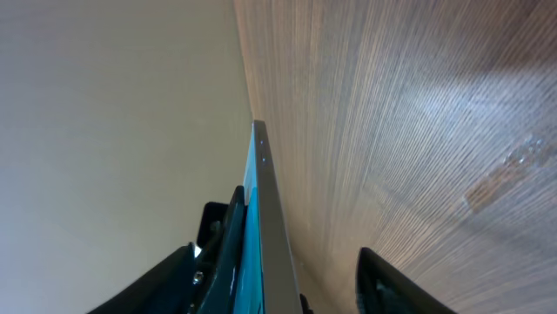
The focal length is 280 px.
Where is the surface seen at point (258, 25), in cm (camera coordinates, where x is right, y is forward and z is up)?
(-2.3, 37.9, 17.5)

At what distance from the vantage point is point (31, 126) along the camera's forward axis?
345mm

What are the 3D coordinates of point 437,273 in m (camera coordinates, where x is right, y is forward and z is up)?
(0.189, 0.327, -0.137)

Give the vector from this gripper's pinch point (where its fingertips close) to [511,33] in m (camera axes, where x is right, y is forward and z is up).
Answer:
(0.132, 0.061, 0.103)

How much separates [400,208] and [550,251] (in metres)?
0.13

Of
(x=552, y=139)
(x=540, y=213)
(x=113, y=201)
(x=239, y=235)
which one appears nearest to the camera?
(x=239, y=235)

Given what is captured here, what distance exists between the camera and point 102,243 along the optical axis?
1.810ft

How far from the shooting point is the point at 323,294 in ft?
2.78

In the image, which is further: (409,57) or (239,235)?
(409,57)

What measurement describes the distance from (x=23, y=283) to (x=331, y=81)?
60.6 cm

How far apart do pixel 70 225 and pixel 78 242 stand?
0.05 meters

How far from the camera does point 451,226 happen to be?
0.27 metres

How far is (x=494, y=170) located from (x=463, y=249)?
108 mm

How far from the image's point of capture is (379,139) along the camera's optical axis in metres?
0.29

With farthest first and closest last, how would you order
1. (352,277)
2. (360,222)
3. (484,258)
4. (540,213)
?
(352,277)
(360,222)
(484,258)
(540,213)

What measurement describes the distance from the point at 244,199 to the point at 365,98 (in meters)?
0.19

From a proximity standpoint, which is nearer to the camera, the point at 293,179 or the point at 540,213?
the point at 540,213

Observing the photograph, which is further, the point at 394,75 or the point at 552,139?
the point at 394,75

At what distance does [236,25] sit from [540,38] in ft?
1.22

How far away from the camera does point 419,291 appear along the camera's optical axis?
64 millimetres

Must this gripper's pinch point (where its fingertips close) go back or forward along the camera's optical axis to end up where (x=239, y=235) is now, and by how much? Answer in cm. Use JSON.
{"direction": "forward", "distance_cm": 2.7}

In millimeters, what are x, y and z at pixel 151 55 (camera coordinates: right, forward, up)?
(-168, 381, 137)

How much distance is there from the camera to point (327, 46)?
0.29 meters

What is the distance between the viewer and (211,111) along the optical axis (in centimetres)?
51.2

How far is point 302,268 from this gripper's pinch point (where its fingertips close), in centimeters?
87.6

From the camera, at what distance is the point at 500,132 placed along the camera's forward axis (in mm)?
187

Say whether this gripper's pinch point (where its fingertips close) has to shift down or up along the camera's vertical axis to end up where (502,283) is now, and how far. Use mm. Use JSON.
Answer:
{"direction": "down", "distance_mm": 79}
